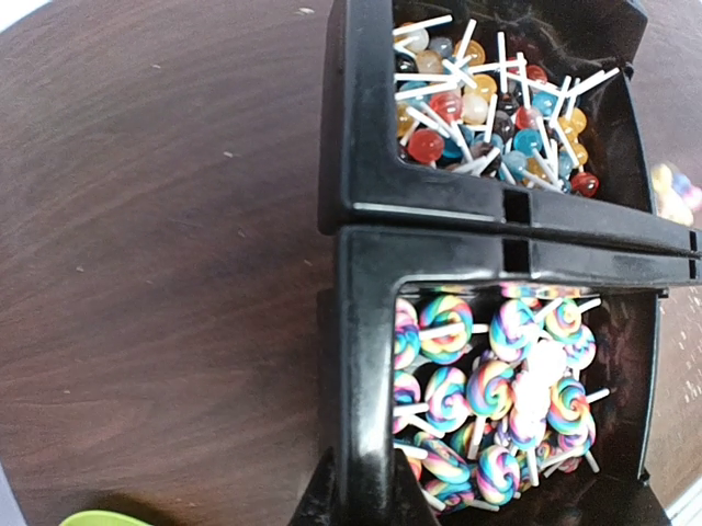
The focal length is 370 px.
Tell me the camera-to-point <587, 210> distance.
7.8 centimetres
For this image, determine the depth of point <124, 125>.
21.9 centimetres
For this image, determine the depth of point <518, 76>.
15.6 centimetres
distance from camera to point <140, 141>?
21.9 centimetres
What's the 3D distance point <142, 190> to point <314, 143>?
12.1 centimetres
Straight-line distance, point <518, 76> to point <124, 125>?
26.1 centimetres
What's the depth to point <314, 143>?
23.0 centimetres
